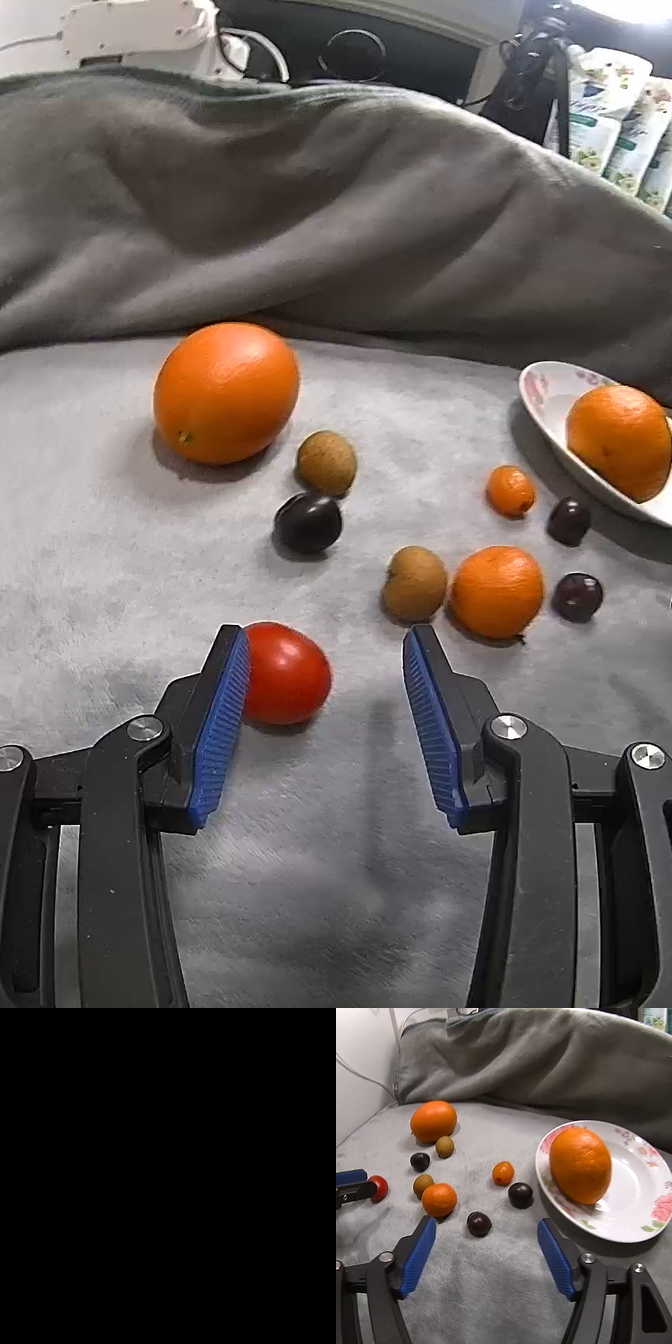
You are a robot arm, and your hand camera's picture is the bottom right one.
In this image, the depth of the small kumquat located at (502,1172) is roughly 20.6 centimeters.
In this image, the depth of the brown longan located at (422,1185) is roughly 20.4 centimeters.
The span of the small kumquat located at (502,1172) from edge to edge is 2.4 centimeters.
